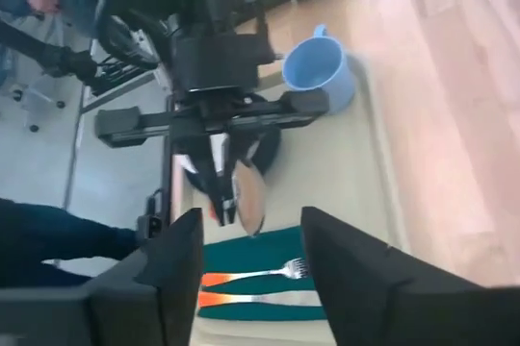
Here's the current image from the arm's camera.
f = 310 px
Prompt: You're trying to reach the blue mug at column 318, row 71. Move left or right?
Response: right

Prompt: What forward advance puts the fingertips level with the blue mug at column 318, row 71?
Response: 41.3 centimetres

